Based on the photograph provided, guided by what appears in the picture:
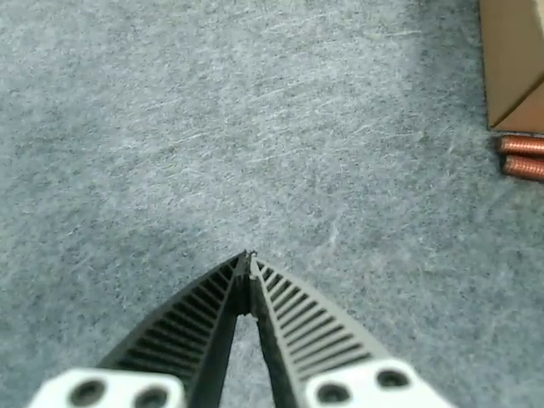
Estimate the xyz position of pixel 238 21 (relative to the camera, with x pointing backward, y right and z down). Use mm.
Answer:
(-224, -20, -106)

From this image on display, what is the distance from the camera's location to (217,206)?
19.0 cm

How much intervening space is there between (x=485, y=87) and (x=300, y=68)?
0.096m

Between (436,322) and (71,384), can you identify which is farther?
(436,322)

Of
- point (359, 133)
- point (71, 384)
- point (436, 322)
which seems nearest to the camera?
point (71, 384)

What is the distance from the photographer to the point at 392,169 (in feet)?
0.619

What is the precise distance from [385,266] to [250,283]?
8.2 centimetres

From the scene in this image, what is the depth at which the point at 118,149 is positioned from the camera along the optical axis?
20.5cm

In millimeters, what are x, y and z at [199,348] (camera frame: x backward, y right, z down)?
(-85, -16, 32)

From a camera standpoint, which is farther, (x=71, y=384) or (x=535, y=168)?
(x=535, y=168)

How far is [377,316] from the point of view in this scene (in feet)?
0.554

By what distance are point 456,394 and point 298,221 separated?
98mm

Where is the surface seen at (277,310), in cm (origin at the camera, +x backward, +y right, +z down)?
(-9.7, 0.1, 2.7)

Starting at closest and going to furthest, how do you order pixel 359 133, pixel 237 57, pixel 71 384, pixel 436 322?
1. pixel 71 384
2. pixel 436 322
3. pixel 359 133
4. pixel 237 57

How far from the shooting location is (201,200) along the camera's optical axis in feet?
0.630

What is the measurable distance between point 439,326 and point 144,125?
17.5cm

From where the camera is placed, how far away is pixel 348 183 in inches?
7.41

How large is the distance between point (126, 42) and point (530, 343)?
0.841 ft

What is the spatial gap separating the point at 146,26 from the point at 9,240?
0.461ft

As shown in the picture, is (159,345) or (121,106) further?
(121,106)

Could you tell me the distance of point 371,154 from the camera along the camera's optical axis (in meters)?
0.192

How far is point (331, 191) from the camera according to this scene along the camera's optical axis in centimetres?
18.8

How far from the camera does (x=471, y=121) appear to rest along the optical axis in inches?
7.61
